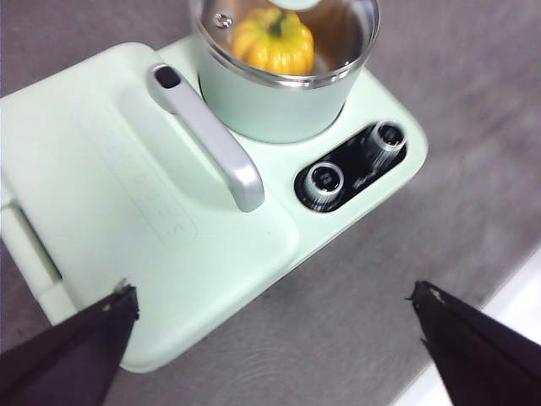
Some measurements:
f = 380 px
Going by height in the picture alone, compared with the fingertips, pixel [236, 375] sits lower.
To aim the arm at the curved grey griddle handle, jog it 5 centimeters to the left and 2 centimeters up.
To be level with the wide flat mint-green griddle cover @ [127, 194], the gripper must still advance 18 centimeters.
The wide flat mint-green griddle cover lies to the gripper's left.
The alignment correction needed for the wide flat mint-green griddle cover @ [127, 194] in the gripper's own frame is 12 centimeters to the left and 3 centimeters down.
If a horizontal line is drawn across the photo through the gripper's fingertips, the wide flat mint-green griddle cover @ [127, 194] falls above it.
